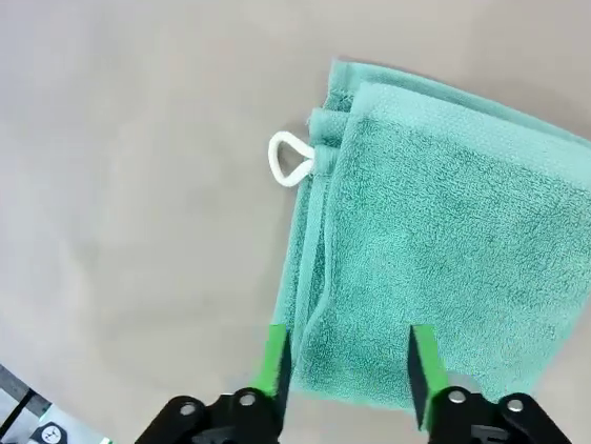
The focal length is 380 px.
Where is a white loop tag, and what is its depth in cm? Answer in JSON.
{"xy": [288, 181], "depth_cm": 20.7}
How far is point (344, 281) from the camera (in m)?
0.21
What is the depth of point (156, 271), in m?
0.25
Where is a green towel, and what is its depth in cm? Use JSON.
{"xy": [452, 213], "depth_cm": 18.0}
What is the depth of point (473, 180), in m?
0.17
